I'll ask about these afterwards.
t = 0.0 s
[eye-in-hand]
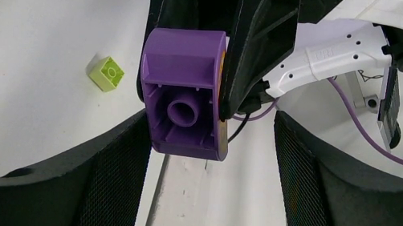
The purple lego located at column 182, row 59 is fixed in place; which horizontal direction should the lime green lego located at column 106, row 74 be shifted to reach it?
Right
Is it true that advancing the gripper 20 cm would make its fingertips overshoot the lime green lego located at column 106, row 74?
Yes
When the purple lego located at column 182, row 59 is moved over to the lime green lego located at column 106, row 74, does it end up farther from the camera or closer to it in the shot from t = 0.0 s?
Farther
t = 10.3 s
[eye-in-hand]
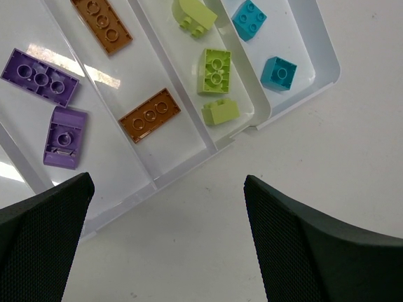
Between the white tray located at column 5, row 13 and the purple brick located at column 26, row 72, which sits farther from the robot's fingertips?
The white tray
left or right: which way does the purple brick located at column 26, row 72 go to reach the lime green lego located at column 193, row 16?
Right
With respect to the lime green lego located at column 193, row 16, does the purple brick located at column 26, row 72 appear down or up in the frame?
Down
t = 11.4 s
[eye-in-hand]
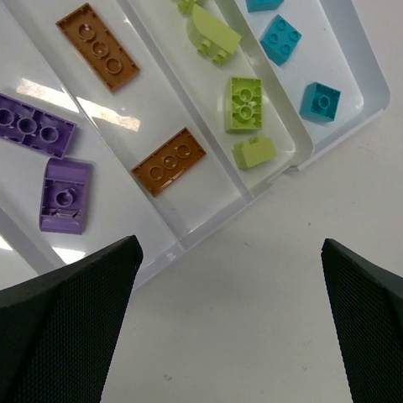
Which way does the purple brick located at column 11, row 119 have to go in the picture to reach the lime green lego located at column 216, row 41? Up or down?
Up
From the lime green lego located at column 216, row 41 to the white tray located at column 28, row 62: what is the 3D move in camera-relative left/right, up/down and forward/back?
15.3 cm to the left; 2.5 cm down; 1.7 cm back
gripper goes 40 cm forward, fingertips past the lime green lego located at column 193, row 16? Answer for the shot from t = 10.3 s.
Yes
